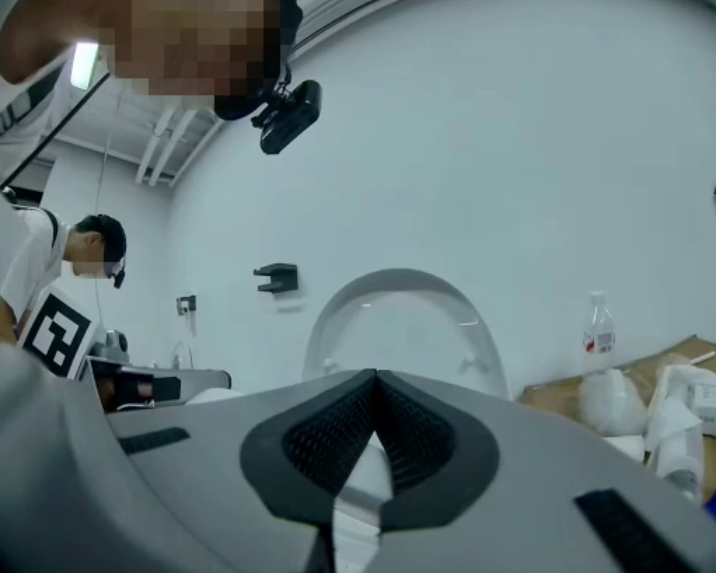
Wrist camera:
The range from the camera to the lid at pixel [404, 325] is 36.4 centimetres.
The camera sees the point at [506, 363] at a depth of 44.6 centimetres.
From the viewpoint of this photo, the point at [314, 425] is 6.7 centimetres away.
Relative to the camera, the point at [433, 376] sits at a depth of 32.2 centimetres.
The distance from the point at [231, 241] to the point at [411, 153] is 105.2 centimetres.
